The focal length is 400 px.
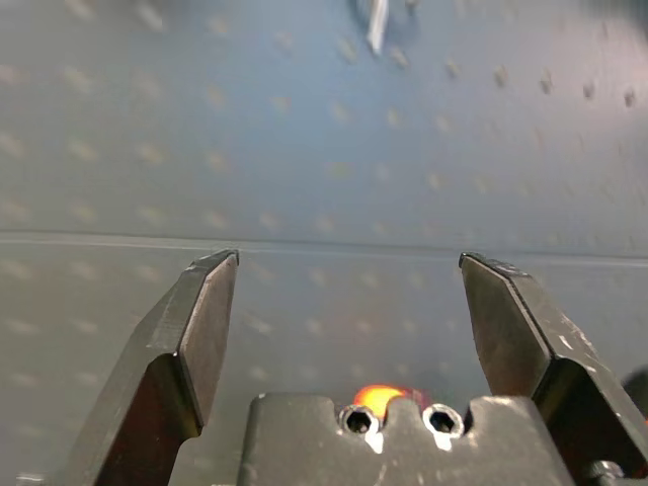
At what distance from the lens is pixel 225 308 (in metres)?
0.113

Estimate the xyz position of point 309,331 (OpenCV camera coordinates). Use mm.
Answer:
(-6, 41, 186)

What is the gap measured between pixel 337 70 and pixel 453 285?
0.115 m

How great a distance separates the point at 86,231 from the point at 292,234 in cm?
8.1

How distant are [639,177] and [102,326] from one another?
0.897 ft

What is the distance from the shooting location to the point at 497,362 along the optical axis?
102 millimetres

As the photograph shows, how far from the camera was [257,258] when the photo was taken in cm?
17.2

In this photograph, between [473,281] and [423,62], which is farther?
[423,62]

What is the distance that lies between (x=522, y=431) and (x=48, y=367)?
17.6 centimetres

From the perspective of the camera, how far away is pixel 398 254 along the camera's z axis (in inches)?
7.41

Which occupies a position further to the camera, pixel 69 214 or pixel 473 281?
pixel 69 214

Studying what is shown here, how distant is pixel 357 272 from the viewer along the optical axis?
185 millimetres

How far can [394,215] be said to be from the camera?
0.184 metres

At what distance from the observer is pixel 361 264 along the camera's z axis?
18.5cm

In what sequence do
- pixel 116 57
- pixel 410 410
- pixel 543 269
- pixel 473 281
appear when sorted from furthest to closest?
1. pixel 543 269
2. pixel 116 57
3. pixel 473 281
4. pixel 410 410

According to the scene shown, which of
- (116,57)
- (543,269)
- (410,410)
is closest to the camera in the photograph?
(410,410)

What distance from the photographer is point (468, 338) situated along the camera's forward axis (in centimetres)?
20.8

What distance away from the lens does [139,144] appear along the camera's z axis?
155 mm

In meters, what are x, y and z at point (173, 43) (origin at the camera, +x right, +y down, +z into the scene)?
(-0.058, -0.078, 0.155)

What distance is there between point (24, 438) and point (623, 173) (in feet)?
1.021

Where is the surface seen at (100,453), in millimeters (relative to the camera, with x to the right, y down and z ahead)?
(-34, 32, 60)

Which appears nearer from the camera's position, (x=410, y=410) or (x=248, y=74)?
(x=410, y=410)

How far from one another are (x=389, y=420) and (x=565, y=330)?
4.8 centimetres
